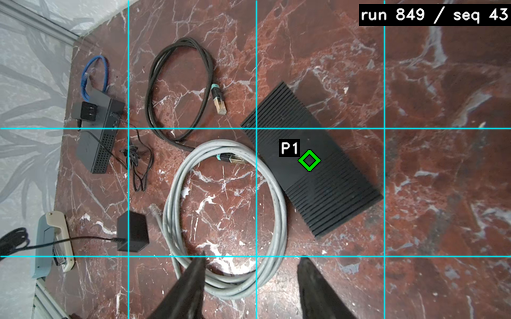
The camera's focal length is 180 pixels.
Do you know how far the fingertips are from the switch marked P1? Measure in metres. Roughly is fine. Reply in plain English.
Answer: The fingertips are 0.11 m from the switch marked P1.
